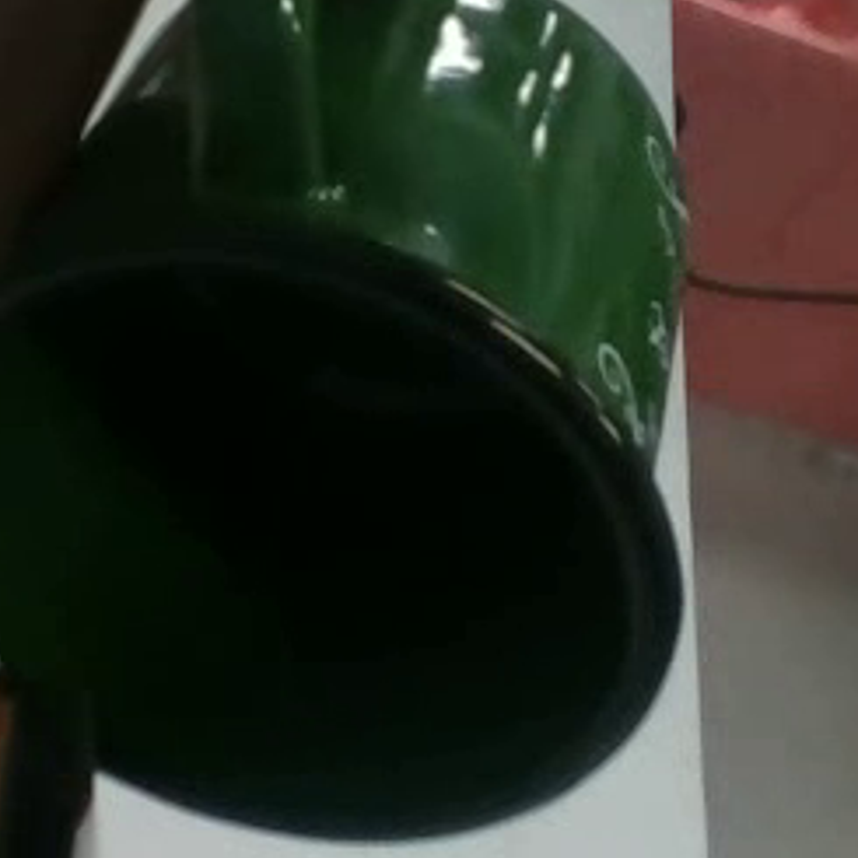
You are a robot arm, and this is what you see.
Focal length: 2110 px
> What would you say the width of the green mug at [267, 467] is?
Close to 7.9 cm.
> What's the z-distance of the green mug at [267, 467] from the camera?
The green mug at [267, 467] sits about 29.1 cm away.
